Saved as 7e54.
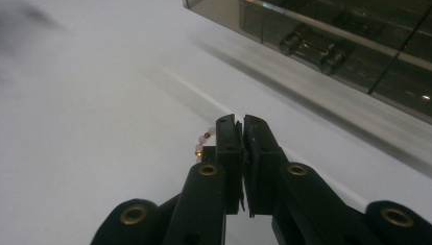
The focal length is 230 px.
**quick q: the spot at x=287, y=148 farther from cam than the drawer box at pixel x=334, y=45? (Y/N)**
Y

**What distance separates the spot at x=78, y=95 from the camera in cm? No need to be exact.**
About 23 centimetres from the camera.

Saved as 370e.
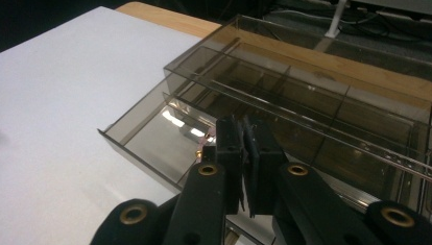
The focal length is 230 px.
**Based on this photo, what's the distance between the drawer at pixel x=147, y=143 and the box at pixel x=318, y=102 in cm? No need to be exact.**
It's about 22 centimetres.

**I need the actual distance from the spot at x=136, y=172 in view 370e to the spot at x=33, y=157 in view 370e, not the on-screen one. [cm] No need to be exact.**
They're about 14 centimetres apart.

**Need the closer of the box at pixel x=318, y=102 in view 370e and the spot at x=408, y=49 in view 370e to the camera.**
The box at pixel x=318, y=102 in view 370e.

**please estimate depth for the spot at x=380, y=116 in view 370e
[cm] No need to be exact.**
Depth: 25 centimetres.

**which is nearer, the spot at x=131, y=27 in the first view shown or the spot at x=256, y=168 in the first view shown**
The closer one is the spot at x=256, y=168 in the first view shown.

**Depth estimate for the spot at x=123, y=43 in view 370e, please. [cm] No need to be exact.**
The camera is 45 centimetres from the spot at x=123, y=43 in view 370e.

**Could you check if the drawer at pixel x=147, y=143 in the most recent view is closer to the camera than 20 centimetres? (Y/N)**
N

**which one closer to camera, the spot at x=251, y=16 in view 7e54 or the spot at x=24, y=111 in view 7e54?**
Going with the spot at x=251, y=16 in view 7e54.

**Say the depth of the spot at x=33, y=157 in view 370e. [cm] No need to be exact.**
The spot at x=33, y=157 in view 370e sits about 28 centimetres away.

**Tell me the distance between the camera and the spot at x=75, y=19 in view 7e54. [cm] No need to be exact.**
Approximately 31 centimetres.

